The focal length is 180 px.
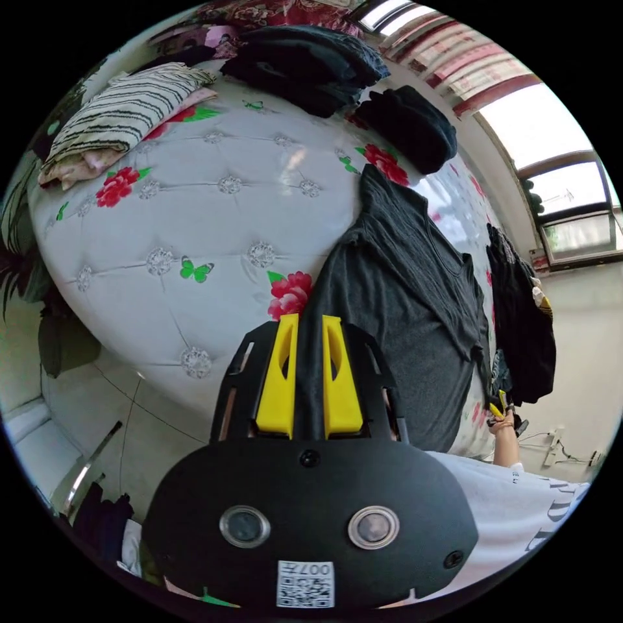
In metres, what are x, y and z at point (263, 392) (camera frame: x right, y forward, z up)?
(-0.021, 0.071, -0.032)

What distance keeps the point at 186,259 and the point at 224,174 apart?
13.6 cm

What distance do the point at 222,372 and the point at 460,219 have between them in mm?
814

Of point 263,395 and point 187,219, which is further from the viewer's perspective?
point 187,219

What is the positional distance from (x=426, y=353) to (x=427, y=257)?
0.626ft

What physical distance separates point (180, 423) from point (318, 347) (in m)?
0.188

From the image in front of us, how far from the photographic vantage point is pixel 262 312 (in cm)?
20.0

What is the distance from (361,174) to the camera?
28.9 centimetres

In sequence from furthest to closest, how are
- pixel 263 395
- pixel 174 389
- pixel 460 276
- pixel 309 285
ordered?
pixel 460 276
pixel 309 285
pixel 174 389
pixel 263 395

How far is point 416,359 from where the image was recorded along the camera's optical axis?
0.961 ft

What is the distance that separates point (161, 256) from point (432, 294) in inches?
17.20

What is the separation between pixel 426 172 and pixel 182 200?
2.022ft

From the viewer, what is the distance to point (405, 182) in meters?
0.348

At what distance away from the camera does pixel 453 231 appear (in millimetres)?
428

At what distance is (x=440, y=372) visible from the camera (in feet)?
1.063

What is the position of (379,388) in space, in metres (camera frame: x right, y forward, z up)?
(0.029, 0.074, -0.032)

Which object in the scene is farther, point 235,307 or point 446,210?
point 446,210

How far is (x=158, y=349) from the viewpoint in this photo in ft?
0.492

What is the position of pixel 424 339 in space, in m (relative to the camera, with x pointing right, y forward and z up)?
(0.208, 0.302, -0.043)

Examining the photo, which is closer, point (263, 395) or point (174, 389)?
point (263, 395)

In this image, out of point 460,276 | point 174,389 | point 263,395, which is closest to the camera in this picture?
point 263,395

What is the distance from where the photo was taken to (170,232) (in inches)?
6.34

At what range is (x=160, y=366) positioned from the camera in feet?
0.492
